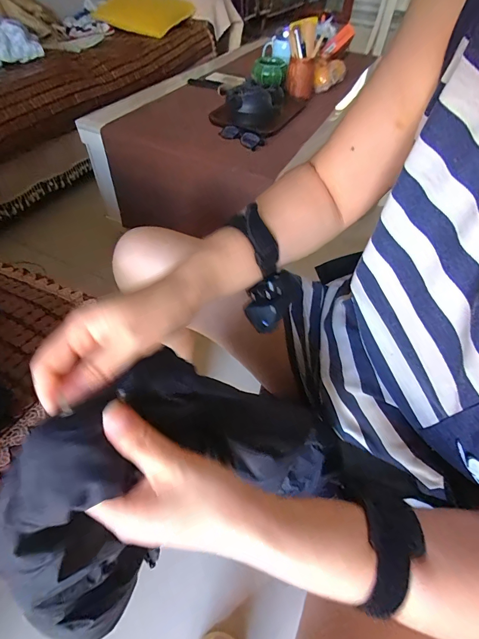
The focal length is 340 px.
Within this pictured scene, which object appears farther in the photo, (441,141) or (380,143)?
(380,143)

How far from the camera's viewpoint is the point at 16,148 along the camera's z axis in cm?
106.1

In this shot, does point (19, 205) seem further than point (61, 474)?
Yes

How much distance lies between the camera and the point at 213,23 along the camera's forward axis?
1747 millimetres

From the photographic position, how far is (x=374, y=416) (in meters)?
0.349

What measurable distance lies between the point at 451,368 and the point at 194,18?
2.126m

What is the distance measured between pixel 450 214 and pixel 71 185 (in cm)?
146.5

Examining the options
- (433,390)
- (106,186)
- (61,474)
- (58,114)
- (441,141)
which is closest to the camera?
(61,474)

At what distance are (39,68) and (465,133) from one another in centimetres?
143.6

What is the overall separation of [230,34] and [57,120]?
1228 mm

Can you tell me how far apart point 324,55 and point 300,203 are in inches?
45.78

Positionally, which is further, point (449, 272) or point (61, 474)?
point (449, 272)

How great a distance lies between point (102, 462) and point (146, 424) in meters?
0.031

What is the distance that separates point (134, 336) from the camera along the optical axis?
0.734ft

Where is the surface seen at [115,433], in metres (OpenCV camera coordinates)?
(-0.071, 0.065, 0.192)

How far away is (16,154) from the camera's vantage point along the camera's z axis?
1.074m

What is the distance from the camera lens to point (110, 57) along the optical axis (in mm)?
1336

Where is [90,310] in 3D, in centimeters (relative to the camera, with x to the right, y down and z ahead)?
(-10.1, -0.6, 22.8)

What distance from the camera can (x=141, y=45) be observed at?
1473mm

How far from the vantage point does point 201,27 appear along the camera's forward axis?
1.670 meters

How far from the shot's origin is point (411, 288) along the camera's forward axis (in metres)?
0.273

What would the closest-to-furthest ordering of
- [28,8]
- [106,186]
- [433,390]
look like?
[433,390]
[106,186]
[28,8]

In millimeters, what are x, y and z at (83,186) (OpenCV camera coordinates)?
(-649, -551, 1393)
